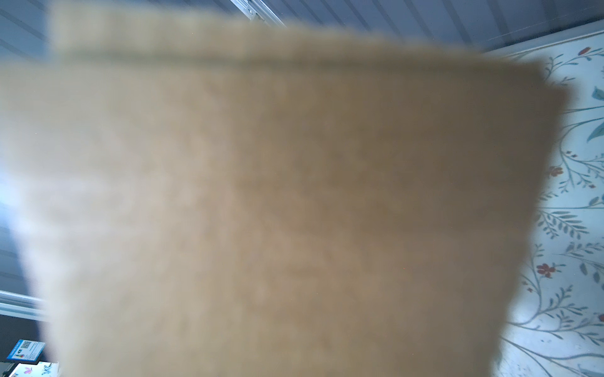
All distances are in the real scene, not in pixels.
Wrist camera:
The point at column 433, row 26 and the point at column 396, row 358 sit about 583mm from each other.
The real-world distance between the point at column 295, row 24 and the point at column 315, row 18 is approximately 88mm.
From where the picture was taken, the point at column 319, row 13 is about 563mm away.
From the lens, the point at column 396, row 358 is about 49mm away.
